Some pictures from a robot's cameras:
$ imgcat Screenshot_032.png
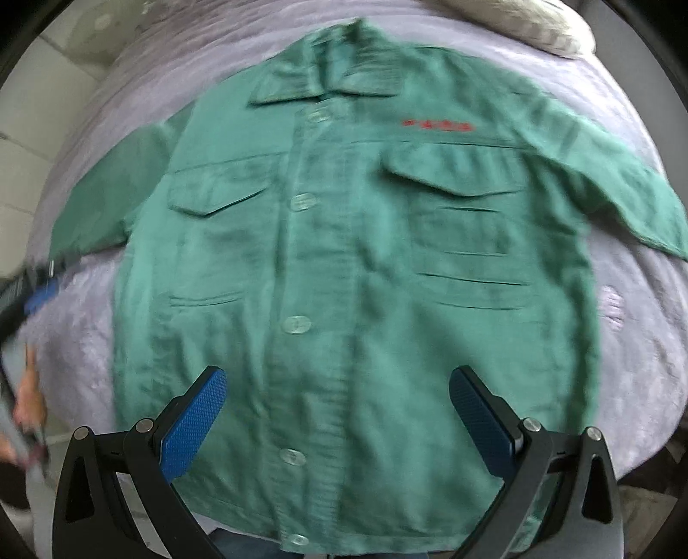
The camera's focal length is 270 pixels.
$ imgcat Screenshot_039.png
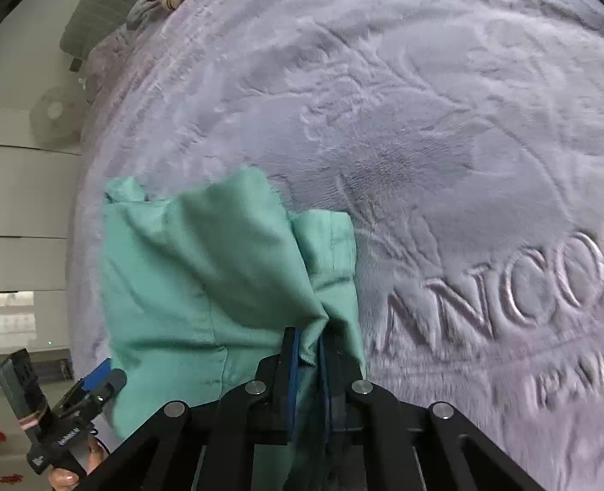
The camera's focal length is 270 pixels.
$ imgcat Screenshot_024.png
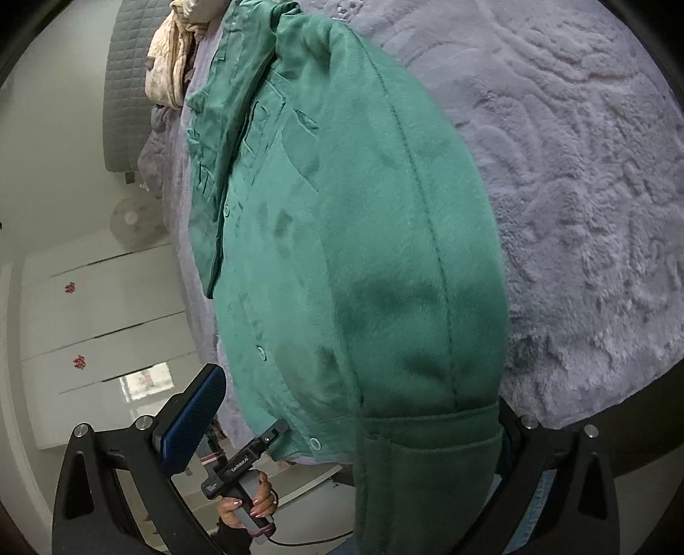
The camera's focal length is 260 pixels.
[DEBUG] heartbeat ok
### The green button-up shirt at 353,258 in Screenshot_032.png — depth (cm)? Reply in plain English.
Looks like 20.7 cm.

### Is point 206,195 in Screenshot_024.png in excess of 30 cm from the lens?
yes

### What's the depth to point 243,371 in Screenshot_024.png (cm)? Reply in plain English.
I'd estimate 38.7 cm.

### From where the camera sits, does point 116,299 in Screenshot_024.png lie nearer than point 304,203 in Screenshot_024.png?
no

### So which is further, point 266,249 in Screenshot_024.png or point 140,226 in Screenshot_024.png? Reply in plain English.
The more distant is point 140,226 in Screenshot_024.png.

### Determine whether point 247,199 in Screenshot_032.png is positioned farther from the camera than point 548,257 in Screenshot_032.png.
yes

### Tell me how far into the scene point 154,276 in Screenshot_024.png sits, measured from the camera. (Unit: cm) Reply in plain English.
Looks like 194.1 cm.

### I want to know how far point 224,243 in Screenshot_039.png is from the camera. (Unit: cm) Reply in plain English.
About 12.5 cm.

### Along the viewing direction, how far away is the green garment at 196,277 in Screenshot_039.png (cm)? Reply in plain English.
It's 13.0 cm away.

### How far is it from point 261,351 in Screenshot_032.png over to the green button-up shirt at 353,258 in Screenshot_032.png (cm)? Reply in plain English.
~10.4 cm

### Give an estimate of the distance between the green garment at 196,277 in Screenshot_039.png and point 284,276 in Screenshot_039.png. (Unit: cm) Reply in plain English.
The distance is about 5.5 cm.

